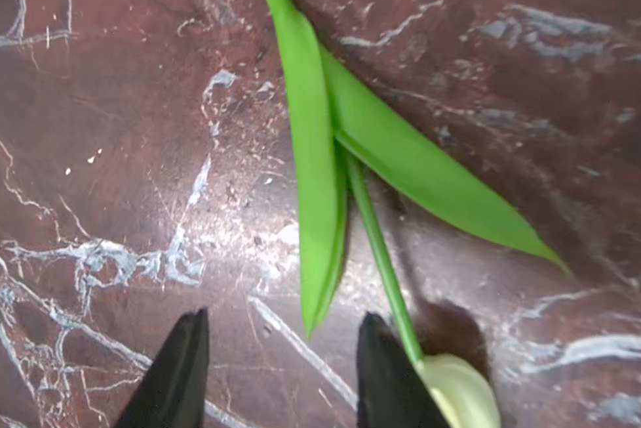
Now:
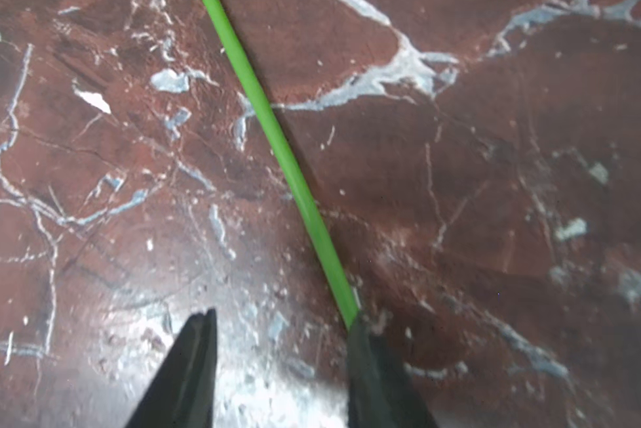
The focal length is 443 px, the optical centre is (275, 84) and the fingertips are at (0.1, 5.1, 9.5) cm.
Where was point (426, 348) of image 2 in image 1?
out of view
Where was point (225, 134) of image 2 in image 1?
out of view
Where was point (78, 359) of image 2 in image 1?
[90, 31]
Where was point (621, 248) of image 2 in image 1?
out of view
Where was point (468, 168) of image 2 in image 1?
out of view
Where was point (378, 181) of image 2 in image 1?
out of view
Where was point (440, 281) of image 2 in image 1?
out of view
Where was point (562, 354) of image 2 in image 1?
out of view
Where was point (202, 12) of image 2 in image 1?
out of view
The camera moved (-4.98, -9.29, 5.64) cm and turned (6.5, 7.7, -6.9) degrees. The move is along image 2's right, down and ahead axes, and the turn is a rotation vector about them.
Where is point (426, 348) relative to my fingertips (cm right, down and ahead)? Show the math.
In image 1: out of view, so can't triangulate
Estimated depth ≈ 11.7 cm
Right of the camera ≈ 4.0 cm
Down from the camera ≈ 6.5 cm
From the fingertips = (right, down, depth) - fingertips = (4.0, 6.5, 11.7) - (0.1, 5.1, 9.5) = (3.9, 1.4, 2.2) cm
Between the fingers? no
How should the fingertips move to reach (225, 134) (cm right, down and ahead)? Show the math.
In image 1: out of view, so can't triangulate
Estimated depth ≈ 13.6 cm
Right of the camera = (x - centre x) · depth / focal length = (225 - 275) · 13.6 / 443 = -1.5 cm
Down from the camera = (y - centre y) · depth / focal length = (134 - 84) · 13.6 / 443 = 1.5 cm
From the fingertips = (right, down, depth) - fingertips = (-1.5, 1.5, 13.6) - (0.1, 5.1, 9.5) = (-1.6, -3.6, 4.1) cm
Between the fingers? no
